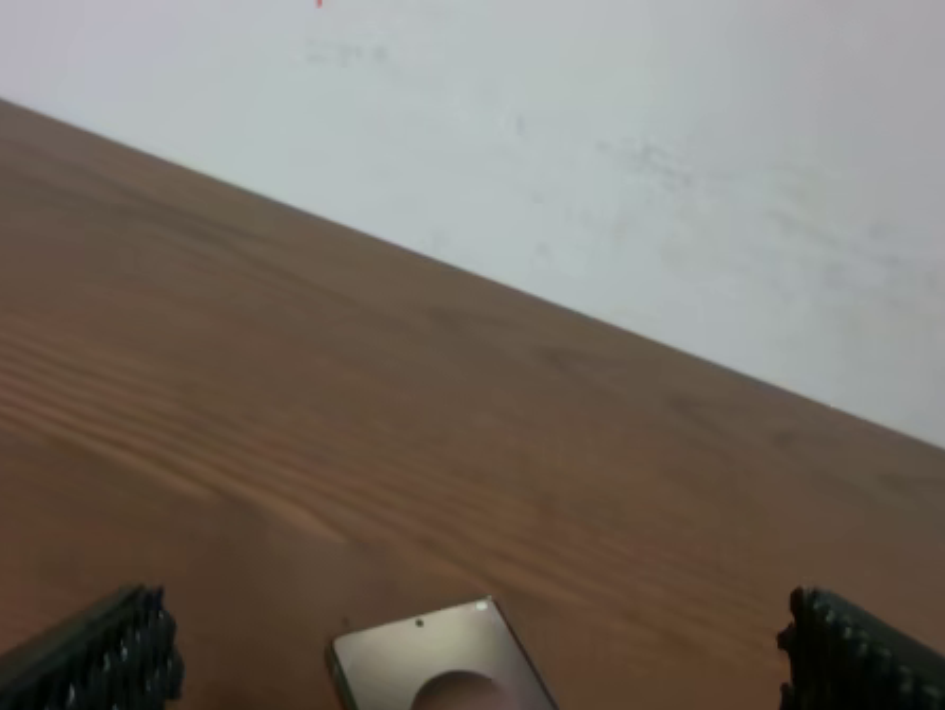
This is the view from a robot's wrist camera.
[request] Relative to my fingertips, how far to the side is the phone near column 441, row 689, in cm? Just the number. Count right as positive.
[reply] -2.1
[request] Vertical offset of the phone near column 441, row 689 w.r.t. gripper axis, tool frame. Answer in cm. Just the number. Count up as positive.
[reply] -14.4
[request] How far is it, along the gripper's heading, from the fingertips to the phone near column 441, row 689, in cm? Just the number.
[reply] 11.0
